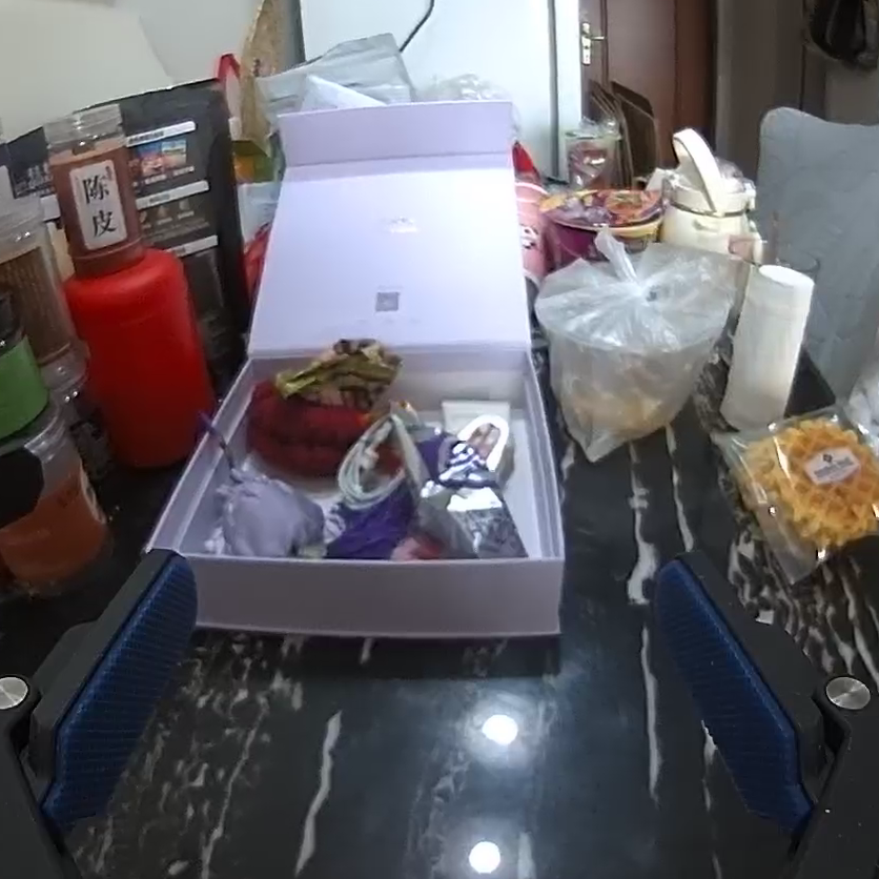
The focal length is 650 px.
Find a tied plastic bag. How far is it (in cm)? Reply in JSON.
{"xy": [636, 327], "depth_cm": 43.6}
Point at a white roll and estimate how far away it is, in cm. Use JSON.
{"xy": [776, 299], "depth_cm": 41.7}
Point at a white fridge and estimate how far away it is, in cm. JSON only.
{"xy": [502, 23], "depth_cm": 103.4}
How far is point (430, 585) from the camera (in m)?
0.316
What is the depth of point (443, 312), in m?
0.514
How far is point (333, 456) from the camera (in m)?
0.440
